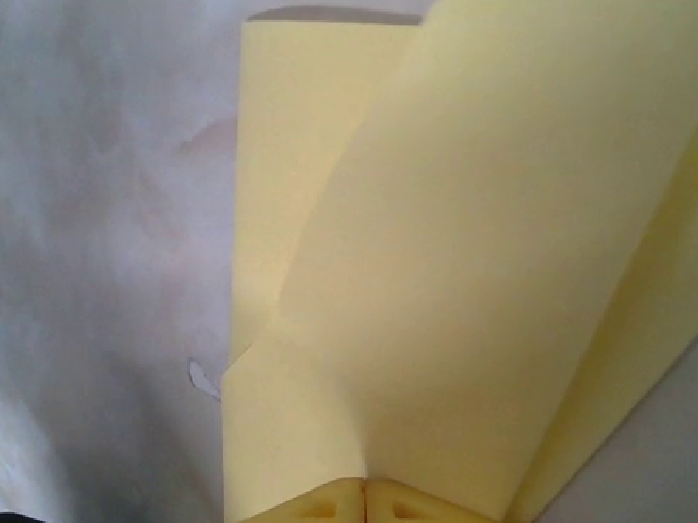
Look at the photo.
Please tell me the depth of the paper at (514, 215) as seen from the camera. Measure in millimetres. Approx. 70 mm.
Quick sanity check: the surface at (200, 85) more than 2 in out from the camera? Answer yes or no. Yes.
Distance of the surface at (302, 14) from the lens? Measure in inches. Approx. 3.4 in.
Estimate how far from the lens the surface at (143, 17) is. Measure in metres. Approx. 0.113 m.
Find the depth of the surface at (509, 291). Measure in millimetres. Approx. 72 mm.
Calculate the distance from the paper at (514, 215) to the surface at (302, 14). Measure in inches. Approx. 1.7 in.
